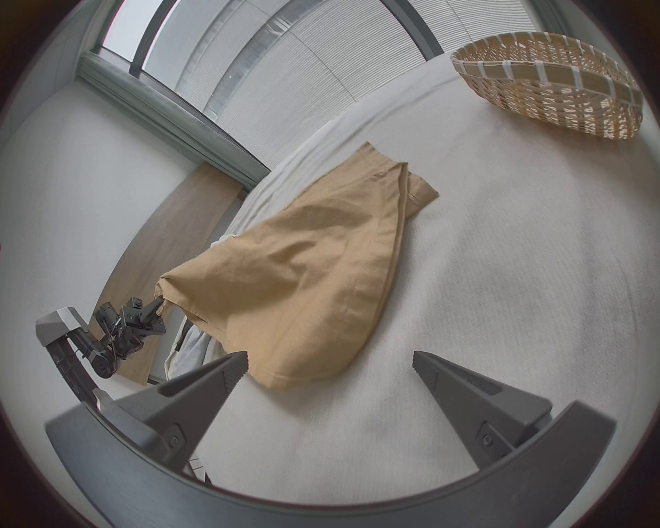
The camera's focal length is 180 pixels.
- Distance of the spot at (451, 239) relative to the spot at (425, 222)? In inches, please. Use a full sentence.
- A straight line from the spot at (425, 222) to the spot at (451, 239) would be 1.2 in long.
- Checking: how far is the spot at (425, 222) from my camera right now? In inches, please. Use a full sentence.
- The distance from the camera to the spot at (425, 222) is 5.5 in.
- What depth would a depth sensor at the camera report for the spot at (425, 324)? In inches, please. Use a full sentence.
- The spot at (425, 324) sits 4.1 in from the camera.
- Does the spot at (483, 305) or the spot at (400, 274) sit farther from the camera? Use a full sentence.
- Given the spot at (483, 305) and the spot at (400, 274), the farther one from the lens is the spot at (400, 274).
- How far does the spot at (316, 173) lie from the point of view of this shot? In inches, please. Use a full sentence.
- The estimated depth of the spot at (316, 173) from the camera is 16.1 in.
